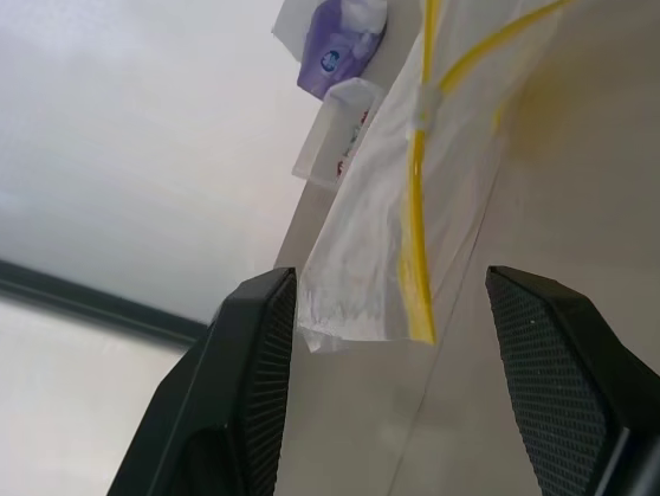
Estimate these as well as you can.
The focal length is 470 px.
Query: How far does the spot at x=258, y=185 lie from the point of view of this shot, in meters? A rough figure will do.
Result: About 0.83 m from the camera.
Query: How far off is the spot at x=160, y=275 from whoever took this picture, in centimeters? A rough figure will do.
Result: It's roughly 81 cm from the lens.
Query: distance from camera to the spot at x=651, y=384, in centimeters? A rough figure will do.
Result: Estimated at 6 cm.
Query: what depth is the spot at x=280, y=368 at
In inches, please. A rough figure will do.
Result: 3 in from the camera.
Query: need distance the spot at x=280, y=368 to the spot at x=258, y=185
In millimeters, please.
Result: Straight line: 772 mm.
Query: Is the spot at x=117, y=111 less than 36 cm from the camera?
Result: No.
